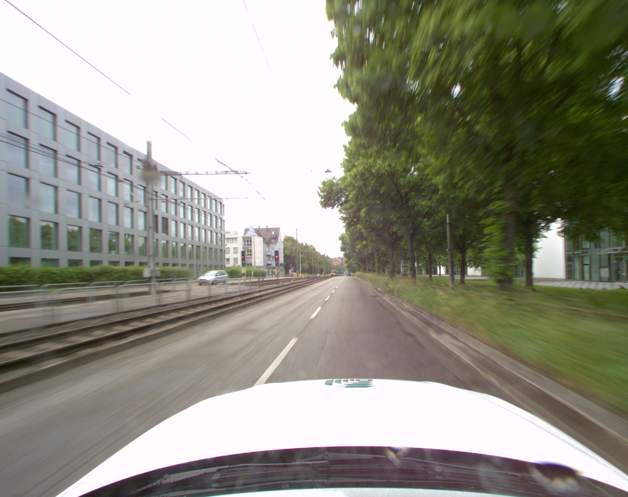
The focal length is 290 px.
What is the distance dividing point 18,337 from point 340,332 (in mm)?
7567

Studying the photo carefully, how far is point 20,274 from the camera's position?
71.5 ft

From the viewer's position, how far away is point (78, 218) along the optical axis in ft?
114

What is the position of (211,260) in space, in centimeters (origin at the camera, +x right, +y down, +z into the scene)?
(-2081, 263, 6357)

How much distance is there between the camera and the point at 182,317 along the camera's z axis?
1127cm

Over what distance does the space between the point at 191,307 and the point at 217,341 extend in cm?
721

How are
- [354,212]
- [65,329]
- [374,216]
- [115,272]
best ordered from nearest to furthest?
[65,329]
[354,212]
[374,216]
[115,272]

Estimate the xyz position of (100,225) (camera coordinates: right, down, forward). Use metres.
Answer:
(-24.20, -2.42, 36.95)

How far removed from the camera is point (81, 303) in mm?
15696

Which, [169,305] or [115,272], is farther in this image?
[115,272]

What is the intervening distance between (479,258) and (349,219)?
30.2 m

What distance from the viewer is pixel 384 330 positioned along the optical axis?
7.45 metres

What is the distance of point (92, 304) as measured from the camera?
48.3 feet

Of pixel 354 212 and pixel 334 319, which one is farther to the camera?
pixel 354 212

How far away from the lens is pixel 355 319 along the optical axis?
903 cm

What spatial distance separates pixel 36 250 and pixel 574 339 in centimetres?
3867

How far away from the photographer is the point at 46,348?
6.94 meters

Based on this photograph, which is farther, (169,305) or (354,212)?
(354,212)

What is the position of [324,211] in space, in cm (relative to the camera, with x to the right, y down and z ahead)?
(75, -216, 1768)

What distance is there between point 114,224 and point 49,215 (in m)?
8.44

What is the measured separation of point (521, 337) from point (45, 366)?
7.62m

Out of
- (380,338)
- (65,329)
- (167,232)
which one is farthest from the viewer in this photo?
(167,232)

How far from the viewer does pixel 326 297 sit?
17.4 m
